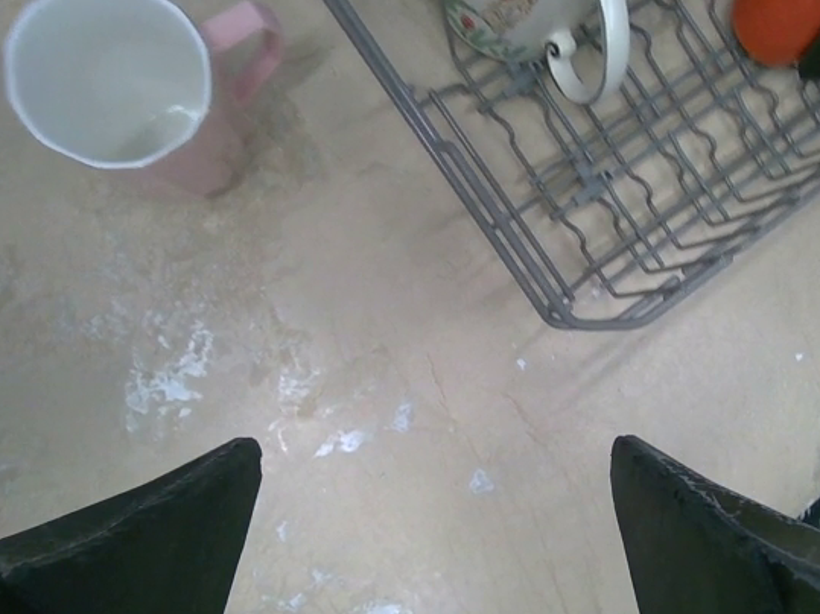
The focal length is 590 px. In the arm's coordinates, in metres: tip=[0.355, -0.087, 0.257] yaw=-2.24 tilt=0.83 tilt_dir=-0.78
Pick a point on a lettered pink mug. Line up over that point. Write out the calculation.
Lettered pink mug: pixel (116, 84)
Going straight down, the gripper lands at: (404, 385)
Error right in the picture ≈ -0.156 m
Error up in the picture ≈ 0.165 m
Picture right, in the arm's axes = (cos(yaw), sin(yaw)) = (cos(-2.24), sin(-2.24)) = (-0.620, -0.784)
Picture up, in the arm's axes = (-sin(yaw), cos(yaw)) = (0.784, -0.620)
Move = error right × picture right + error up × picture up = -0.156 × (-0.620, -0.784) + 0.165 × (0.784, -0.620) = (0.226, 0.020) m
New position = tip + move = (0.355, -0.087) + (0.226, 0.020) = (0.581, -0.067) m
Distance to move = √(0.226² + 0.020²) = 0.227 m
Already lined up (within 0.02 m)? 0.227 ≥ 0.02, so no
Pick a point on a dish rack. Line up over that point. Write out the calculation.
Dish rack: pixel (616, 202)
Going straight down, the gripper lands at: (404, 385)
Error right in the picture ≈ 0.143 m
Error up in the picture ≈ 0.124 m
Picture right, in the arm's axes = (cos(yaw), sin(yaw)) = (cos(-2.24), sin(-2.24)) = (-0.620, -0.784)
Picture up, in the arm's axes = (-sin(yaw), cos(yaw)) = (0.784, -0.620)
Move = error right × picture right + error up × picture up = 0.143 × (-0.620, -0.784) + 0.124 × (0.784, -0.620) = (0.009, -0.189) m
New position = tip + move = (0.355, -0.087) + (0.009, -0.189) = (0.364, -0.276) m
Distance to move = √(0.009² + (-0.189)²) = 0.189 m
Already lined up (within 0.02 m)? 0.189 ≥ 0.02, so no
